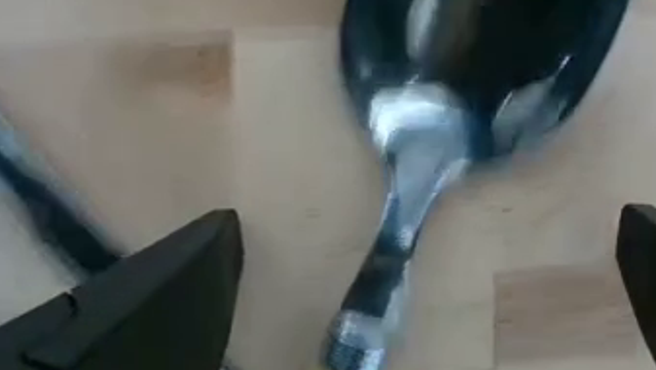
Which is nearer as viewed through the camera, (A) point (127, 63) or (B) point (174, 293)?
(B) point (174, 293)

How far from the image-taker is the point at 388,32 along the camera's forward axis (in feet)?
0.331

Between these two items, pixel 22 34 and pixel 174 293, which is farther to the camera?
pixel 22 34

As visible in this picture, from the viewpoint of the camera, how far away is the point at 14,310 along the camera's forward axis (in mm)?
118

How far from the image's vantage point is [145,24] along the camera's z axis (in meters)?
0.106

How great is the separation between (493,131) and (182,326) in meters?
0.057

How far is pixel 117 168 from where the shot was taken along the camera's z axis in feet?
0.367

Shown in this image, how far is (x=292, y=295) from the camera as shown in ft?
0.384

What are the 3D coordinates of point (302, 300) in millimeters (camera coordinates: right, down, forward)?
(-4, 21, 117)

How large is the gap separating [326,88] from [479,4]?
0.029 m

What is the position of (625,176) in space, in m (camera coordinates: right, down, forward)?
(0.054, -0.001, 0.111)

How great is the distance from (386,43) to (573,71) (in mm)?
31

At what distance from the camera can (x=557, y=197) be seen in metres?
0.112

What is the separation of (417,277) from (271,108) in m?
0.040

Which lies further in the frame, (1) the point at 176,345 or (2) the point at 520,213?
(2) the point at 520,213

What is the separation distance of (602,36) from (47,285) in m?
0.104

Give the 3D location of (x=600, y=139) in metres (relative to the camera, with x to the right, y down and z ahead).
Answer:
(0.049, -0.008, 0.110)

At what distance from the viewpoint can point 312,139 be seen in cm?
11.0

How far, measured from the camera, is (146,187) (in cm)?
11.3

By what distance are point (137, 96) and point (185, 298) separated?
40 mm

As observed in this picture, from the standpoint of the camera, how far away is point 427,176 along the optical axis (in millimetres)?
108
